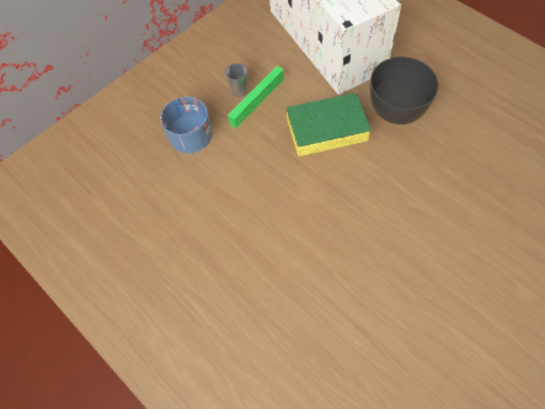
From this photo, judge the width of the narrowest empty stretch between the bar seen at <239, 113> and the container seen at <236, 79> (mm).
Around 15 millimeters
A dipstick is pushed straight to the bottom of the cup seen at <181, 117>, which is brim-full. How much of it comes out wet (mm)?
Around 42 millimeters
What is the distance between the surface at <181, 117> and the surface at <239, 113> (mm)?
Around 95 millimeters
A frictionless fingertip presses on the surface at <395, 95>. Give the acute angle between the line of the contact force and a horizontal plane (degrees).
Around 90 deg
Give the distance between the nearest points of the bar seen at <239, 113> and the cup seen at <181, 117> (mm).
Around 28 millimeters
